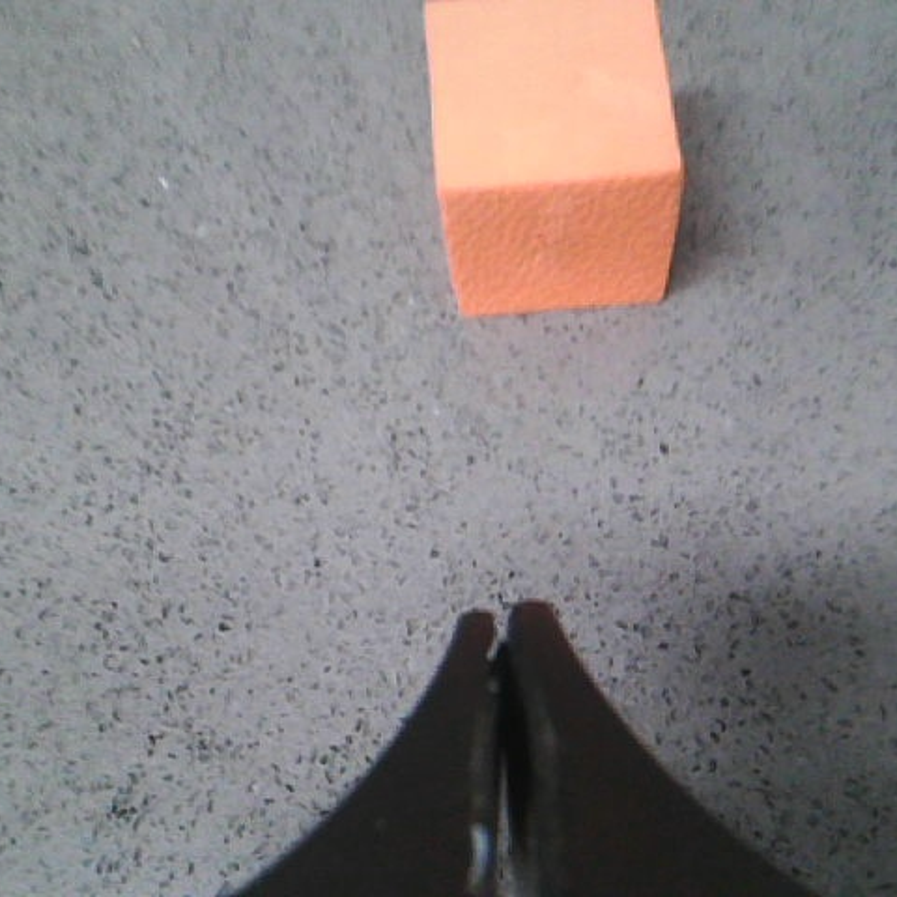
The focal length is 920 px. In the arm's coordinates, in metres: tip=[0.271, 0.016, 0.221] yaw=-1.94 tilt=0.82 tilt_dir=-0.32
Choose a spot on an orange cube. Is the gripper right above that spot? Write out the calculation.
Orange cube: pixel (555, 139)
Where the gripper would land: (551, 775)
Error right in the image ≈ 0.008 m
Error up in the image ≈ 0.134 m
Image right, in the arm's axes = (cos(yaw), sin(yaw)) = (cos(-1.94), sin(-1.94)) = (-0.361, -0.933)
Image up, in the arm's axes = (-sin(yaw), cos(yaw)) = (0.933, -0.361)
Move = error right × image right + error up × image up = 0.008 × (-0.361, -0.933) + 0.134 × (0.933, -0.361) = (0.122, -0.056) m
New position = tip + move = (0.271, 0.016) + (0.122, -0.056) = (0.393, -0.040) m
Distance to move = √(0.122² + (-0.056)²) = 0.134 m
Lined up (within 0.02 m)? 0.134 ≥ 0.02, so no
